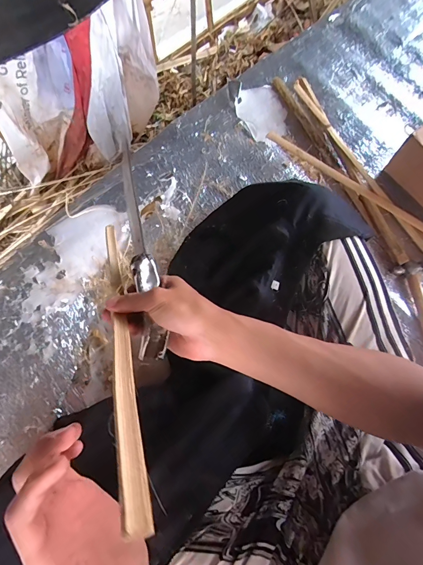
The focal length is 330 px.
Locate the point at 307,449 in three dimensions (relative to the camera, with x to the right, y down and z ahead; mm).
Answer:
(124, 216, 431)

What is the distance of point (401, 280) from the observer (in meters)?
0.644

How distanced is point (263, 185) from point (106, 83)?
2.448ft

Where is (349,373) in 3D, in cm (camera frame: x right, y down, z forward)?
(14.0, 9.2, 33.8)

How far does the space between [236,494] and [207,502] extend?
4.1cm

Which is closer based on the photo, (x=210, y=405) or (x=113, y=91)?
(x=210, y=405)

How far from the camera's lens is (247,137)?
733mm

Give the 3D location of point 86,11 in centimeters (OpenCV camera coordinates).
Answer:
(-31.4, -68.1, 83.8)

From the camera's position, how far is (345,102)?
752 mm

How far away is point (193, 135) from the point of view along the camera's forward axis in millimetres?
735

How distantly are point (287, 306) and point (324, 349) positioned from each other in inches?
7.20

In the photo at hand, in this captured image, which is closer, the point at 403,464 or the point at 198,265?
the point at 403,464

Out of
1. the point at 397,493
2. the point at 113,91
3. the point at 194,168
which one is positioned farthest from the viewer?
the point at 113,91

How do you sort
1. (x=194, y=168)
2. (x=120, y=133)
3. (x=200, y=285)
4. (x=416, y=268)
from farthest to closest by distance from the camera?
(x=120, y=133)
(x=194, y=168)
(x=416, y=268)
(x=200, y=285)

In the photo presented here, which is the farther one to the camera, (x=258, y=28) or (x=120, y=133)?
(x=258, y=28)

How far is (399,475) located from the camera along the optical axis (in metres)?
0.385

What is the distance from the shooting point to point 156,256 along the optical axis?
2.177ft

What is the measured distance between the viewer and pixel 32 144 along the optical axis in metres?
1.071

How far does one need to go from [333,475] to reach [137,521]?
0.995 ft

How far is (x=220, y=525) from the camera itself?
0.419 m

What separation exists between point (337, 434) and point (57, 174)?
4.090ft

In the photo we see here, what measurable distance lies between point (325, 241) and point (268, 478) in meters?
0.346

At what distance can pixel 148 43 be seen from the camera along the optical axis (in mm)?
1064
